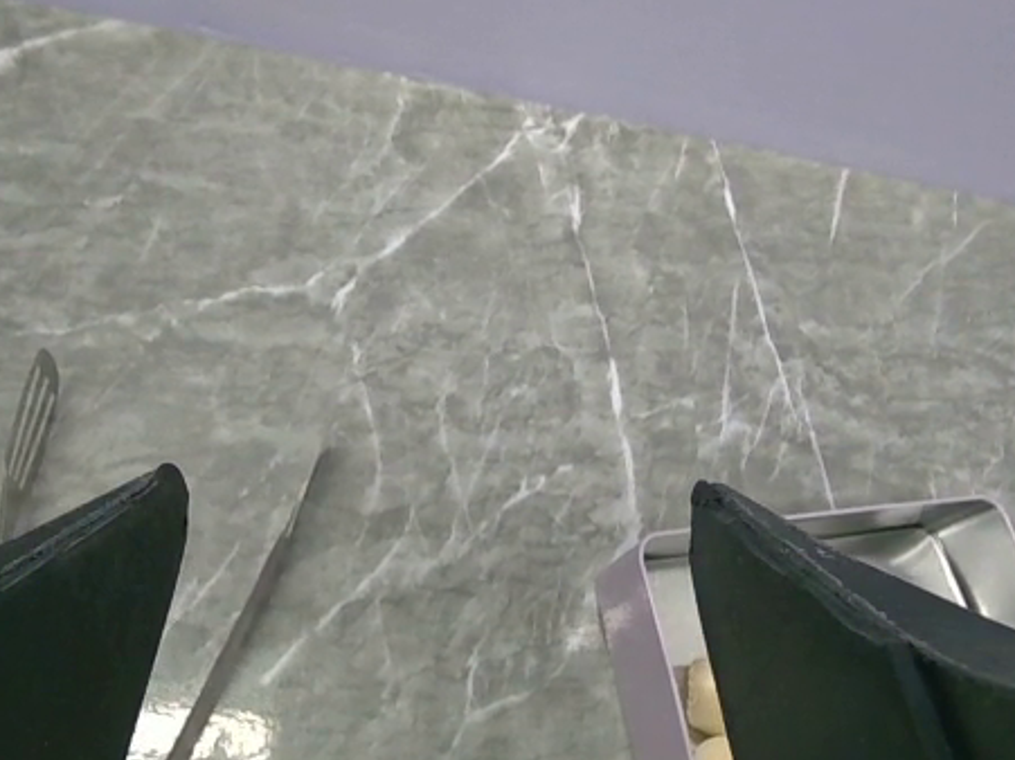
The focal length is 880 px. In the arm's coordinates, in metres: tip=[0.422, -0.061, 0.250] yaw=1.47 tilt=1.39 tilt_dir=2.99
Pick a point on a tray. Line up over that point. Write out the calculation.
Tray: at (955, 545)
Spot straight below the gripper: (315, 714)
Error right in the picture ≈ 0.304 m
Error up in the picture ≈ 0.090 m
Picture right, in the arm's axes = (cos(yaw), sin(yaw)) = (cos(1.47), sin(1.47)) = (0.101, 0.995)
Picture up, in the arm's axes = (-sin(yaw), cos(yaw)) = (-0.995, 0.101)
Move = error right × picture right + error up × picture up = 0.304 × (0.101, 0.995) + 0.090 × (-0.995, 0.101) = (-0.059, 0.312) m
Target = tip + move = (0.422, -0.061) + (-0.059, 0.312) = (0.363, 0.251) m
Length of the move = √((-0.059)² + 0.312²) = 0.318 m
Already lined up (within 0.02 m)? 0.318 ≥ 0.02, so no
